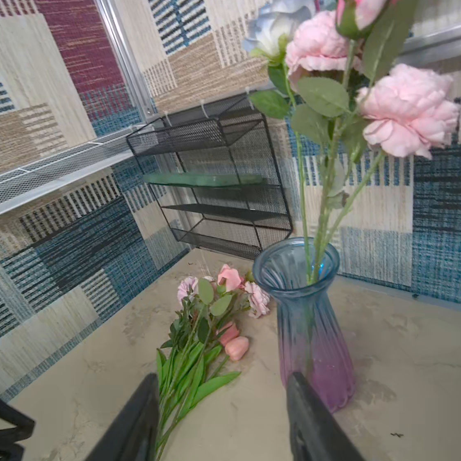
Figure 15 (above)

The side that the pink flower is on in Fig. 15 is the right.
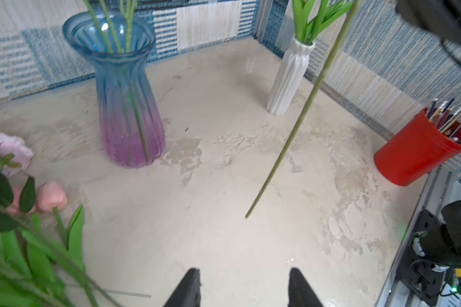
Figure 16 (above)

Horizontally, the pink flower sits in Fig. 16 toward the left.
